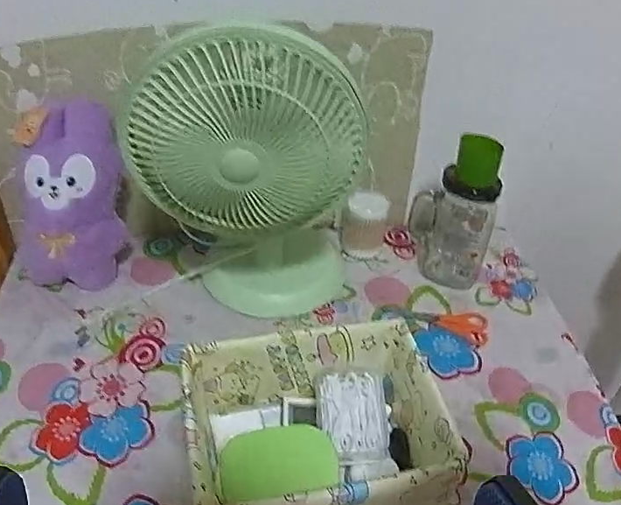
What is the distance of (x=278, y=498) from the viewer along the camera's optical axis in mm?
322

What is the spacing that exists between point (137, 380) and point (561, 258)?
0.723 metres

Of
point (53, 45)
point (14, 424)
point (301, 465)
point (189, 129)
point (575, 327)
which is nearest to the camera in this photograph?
point (301, 465)

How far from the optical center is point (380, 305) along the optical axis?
2.055 ft

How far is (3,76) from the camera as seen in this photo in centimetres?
54.9

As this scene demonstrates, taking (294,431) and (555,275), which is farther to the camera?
(555,275)

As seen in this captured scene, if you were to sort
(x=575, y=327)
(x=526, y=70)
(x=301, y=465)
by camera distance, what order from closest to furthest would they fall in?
(x=301, y=465) → (x=526, y=70) → (x=575, y=327)

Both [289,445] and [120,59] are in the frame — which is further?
[120,59]

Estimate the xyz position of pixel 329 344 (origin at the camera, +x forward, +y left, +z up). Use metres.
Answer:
(0.458, -0.017, -0.079)

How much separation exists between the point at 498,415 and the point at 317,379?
0.196 meters

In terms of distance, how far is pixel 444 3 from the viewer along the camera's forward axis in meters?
0.594

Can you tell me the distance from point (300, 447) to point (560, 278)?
2.272 ft

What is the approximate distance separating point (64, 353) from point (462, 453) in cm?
41.9

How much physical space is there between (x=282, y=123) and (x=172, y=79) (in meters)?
0.096

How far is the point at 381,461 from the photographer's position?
0.426m

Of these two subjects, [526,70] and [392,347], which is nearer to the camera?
[392,347]

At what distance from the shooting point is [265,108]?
0.409 meters

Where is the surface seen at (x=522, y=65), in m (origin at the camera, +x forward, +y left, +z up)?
(0.654, -0.287, 0.255)

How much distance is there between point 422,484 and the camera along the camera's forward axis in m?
0.345

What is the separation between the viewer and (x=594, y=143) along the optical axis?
74.1cm

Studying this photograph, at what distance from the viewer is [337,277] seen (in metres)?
0.652

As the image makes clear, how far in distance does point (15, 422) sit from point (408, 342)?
38.6 centimetres

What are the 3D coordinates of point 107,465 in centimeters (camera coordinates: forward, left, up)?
(43.1, 18.1, -19.0)
